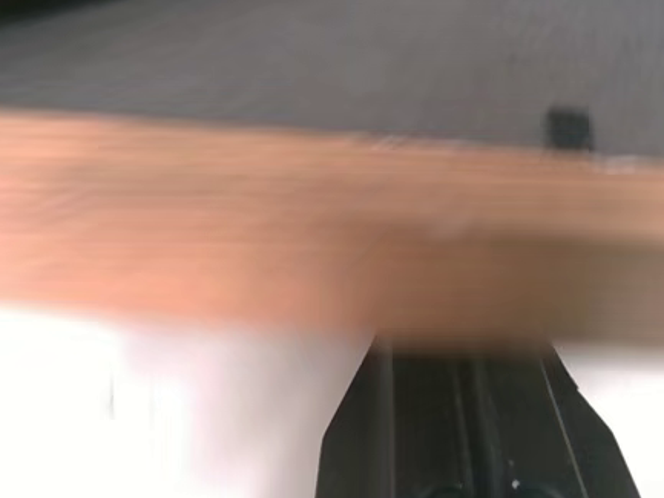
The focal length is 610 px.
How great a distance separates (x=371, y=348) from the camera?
72 mm

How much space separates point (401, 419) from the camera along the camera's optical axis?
2.56 inches

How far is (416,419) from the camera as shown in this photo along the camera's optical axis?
6.5 centimetres

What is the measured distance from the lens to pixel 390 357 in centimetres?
7.1

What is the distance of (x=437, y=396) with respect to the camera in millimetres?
67

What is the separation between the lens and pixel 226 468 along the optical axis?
0.307ft

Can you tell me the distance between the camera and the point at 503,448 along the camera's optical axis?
61 millimetres

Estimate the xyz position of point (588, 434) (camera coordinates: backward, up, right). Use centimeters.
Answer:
(-6.3, -2.0, 2.8)

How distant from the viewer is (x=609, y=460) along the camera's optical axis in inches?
2.39

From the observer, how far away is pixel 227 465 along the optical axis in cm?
9.3
